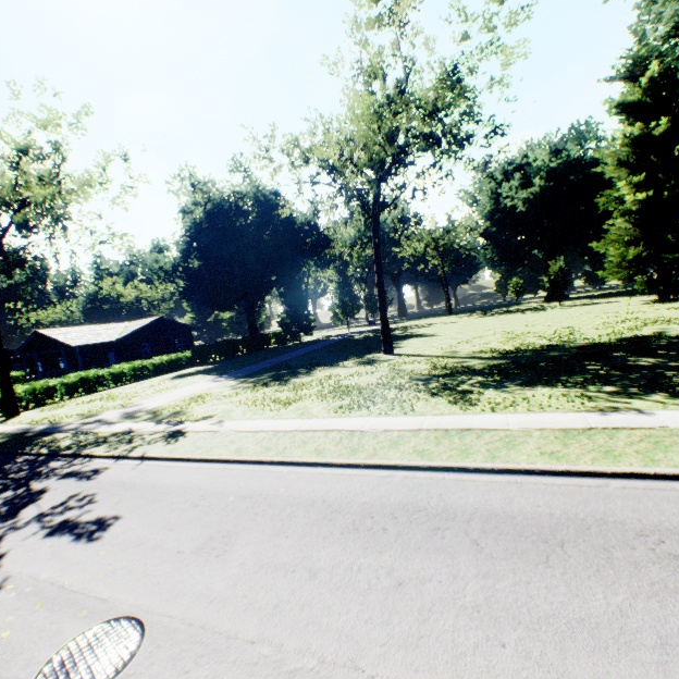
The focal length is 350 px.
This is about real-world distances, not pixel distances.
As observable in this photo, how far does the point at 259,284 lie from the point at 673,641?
44631mm

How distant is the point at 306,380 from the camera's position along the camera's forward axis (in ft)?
68.0

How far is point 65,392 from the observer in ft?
96.2

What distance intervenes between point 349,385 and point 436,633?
1355 centimetres

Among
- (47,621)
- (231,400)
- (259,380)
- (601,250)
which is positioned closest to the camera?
(47,621)

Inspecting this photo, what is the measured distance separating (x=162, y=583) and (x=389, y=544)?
348 centimetres

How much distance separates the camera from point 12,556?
6.64 m

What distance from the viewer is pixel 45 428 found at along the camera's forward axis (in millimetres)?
18002

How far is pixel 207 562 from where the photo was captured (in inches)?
220

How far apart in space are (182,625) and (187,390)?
21309mm

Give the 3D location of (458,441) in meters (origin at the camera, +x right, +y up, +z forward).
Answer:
(2.91, -2.49, 8.48)

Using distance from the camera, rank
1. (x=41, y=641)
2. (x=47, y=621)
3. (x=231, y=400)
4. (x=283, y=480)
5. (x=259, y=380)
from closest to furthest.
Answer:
(x=41, y=641), (x=47, y=621), (x=283, y=480), (x=231, y=400), (x=259, y=380)

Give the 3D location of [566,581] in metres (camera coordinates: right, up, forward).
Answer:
(2.75, -2.93, 4.20)

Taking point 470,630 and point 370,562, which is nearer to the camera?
point 470,630

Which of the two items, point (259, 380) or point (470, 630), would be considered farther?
point (259, 380)

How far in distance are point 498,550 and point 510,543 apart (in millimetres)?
237

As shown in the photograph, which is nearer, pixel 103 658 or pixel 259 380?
pixel 103 658

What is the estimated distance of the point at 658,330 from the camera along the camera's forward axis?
19272 mm

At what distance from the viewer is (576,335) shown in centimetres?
2170

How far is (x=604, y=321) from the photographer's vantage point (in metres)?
25.4

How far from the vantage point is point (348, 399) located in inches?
573

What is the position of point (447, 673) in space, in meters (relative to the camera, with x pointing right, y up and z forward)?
(1.06, -3.26, 3.38)

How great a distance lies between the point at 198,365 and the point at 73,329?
45.4 feet
